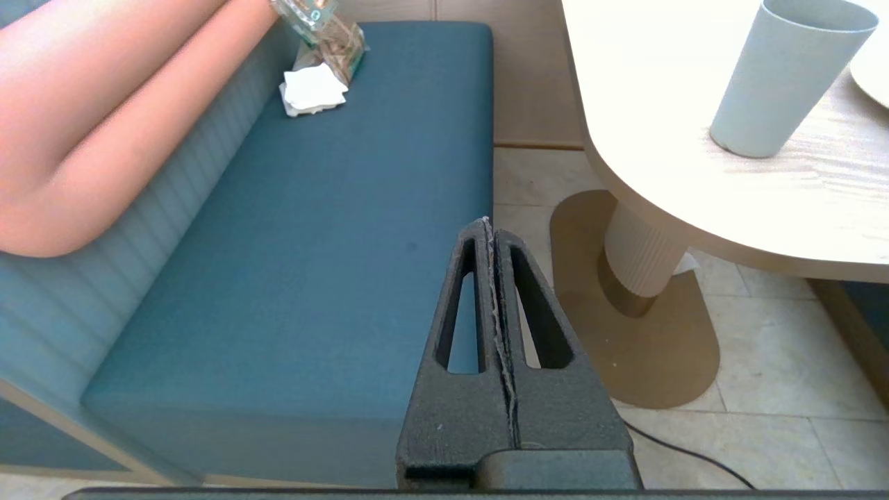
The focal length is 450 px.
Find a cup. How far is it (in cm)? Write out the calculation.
Position in the image: (785, 77)
Opposite edges: (746, 40), (820, 99)
Size in pixels = sqrt((820 - 746)^2 + (99 - 40)^2) = 95 px
Physical size: about 7.4 cm
Depth = focal length * physical size / size in pixels = 450 * 7.4 / 95 = 35.1 cm
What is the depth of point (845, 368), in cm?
105.5
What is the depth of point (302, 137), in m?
0.945
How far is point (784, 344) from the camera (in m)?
1.099
